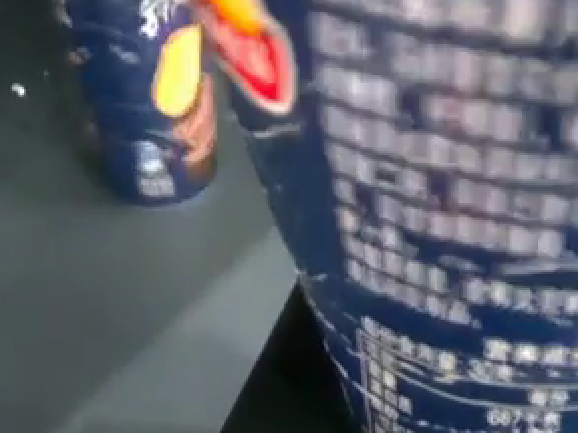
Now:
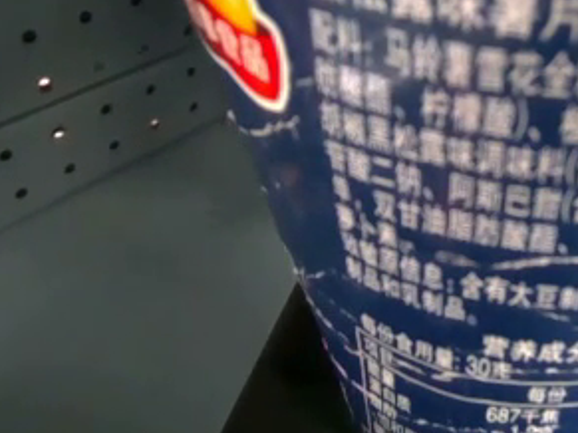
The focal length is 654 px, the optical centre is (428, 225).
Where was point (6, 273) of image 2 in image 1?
out of view
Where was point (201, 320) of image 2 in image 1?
out of view
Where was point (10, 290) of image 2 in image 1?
out of view
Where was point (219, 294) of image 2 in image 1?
[7, 331]
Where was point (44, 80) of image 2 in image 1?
out of view
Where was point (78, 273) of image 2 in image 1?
out of view
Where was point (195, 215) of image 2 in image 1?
out of view
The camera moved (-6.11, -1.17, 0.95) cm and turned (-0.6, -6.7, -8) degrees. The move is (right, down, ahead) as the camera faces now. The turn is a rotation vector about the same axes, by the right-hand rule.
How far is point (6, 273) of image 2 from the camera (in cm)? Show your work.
In image 1: out of view, so can't triangulate
Depth by eye ≈ 27.7 cm
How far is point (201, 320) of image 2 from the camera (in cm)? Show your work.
In image 1: out of view, so can't triangulate
Depth by eye ≈ 28.6 cm
